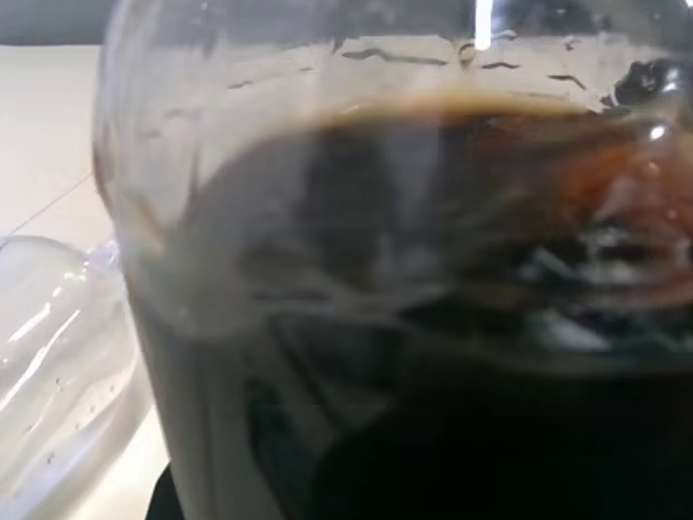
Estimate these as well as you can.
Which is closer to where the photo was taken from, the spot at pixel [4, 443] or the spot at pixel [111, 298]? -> spot at pixel [4, 443]
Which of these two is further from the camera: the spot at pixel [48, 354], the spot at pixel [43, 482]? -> spot at pixel [48, 354]
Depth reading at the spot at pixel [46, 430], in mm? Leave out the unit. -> 210
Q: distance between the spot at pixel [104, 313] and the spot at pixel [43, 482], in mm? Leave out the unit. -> 74
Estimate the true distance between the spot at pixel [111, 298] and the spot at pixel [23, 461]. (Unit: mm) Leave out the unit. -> 74
